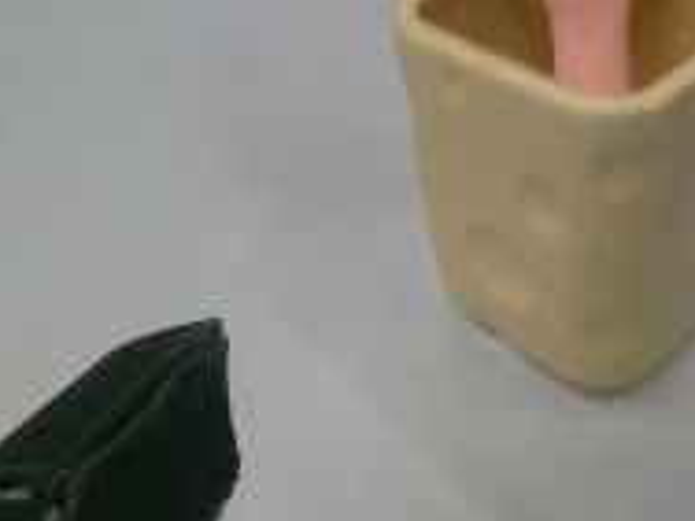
In camera coordinates, the surface at column 146, row 293 has a depth of 12.6 inches.
The direct distance between the surface at column 146, row 293 and the surface at column 689, row 120 works out to 8.5 inches.
The surface at column 208, row 282 sits 12.5 inches from the camera.
The estimated depth of the surface at column 678, row 64 from the camera is 9.3 inches.
